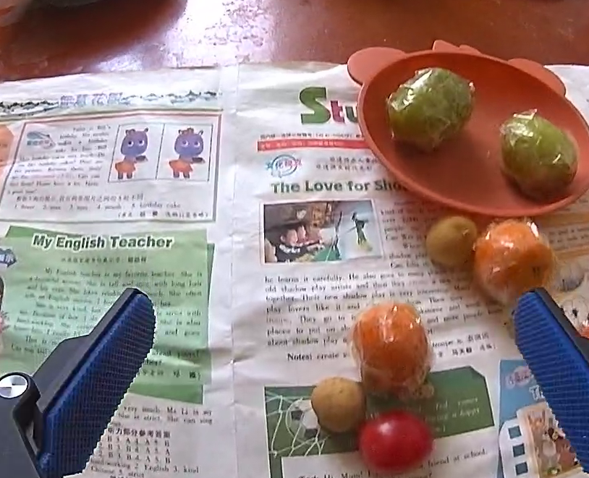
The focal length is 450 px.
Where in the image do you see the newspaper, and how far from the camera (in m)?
(100, 218), 0.232 m

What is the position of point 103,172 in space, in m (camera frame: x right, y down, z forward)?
(-0.114, -0.036, 0.247)

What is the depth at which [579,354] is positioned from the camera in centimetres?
7.9

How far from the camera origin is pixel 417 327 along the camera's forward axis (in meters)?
0.172

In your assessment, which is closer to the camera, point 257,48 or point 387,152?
point 387,152

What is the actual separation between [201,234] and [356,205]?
0.275 feet

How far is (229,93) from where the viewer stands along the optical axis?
0.907ft

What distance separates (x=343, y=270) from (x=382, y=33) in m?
0.212

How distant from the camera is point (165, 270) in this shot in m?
0.220

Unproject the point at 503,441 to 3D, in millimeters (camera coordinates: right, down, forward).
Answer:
(93, 98, 177)

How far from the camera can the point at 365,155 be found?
0.849 ft

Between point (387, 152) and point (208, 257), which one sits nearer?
point (208, 257)

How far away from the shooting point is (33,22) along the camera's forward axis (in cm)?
33.4

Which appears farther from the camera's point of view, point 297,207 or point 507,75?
point 507,75

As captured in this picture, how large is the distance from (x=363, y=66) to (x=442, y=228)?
0.119m

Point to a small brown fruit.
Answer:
(338, 404)

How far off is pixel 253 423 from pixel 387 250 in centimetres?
10.9

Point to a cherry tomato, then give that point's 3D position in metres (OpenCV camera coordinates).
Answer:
(394, 441), at (0.037, 0.081, 0.161)

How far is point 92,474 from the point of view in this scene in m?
0.167

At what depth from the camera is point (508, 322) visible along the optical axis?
20.8 centimetres
